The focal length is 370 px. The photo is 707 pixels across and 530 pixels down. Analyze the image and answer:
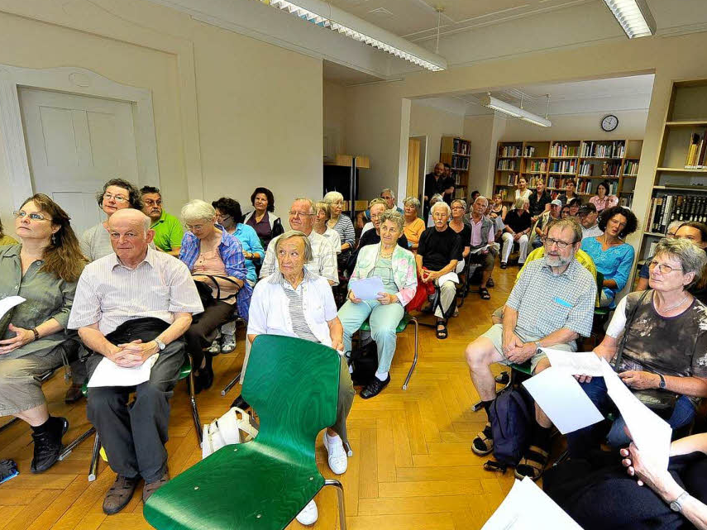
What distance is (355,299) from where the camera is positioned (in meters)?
2.79

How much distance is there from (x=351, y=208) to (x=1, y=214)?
15.2 ft

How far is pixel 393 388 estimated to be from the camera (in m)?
2.72

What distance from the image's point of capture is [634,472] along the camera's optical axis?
1094mm

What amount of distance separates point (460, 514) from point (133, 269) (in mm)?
2027

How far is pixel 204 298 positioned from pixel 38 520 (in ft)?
4.34

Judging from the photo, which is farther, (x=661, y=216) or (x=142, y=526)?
(x=661, y=216)

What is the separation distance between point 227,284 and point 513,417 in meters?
2.02

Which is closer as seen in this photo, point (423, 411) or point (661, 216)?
point (423, 411)

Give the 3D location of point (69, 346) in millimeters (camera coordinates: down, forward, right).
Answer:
(447, 2095, -1545)

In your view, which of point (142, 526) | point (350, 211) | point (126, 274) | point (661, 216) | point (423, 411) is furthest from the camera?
point (350, 211)

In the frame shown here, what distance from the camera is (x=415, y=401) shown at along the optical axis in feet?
8.40

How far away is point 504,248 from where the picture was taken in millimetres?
6498

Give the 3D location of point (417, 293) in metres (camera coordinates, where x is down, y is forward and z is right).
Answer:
(0.23, 3.05, 0.54)

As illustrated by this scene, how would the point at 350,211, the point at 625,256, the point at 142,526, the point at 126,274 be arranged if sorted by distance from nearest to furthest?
the point at 142,526, the point at 126,274, the point at 625,256, the point at 350,211

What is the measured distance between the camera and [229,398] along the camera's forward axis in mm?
2603

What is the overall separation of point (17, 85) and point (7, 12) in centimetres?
56

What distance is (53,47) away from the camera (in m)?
3.54

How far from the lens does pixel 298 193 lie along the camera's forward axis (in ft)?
18.8

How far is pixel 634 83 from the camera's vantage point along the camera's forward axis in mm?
6456

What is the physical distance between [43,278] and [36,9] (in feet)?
9.31

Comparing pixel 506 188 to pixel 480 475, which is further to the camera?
pixel 506 188

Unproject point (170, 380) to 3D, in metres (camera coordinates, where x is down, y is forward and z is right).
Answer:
(0.59, 1.92, -0.92)
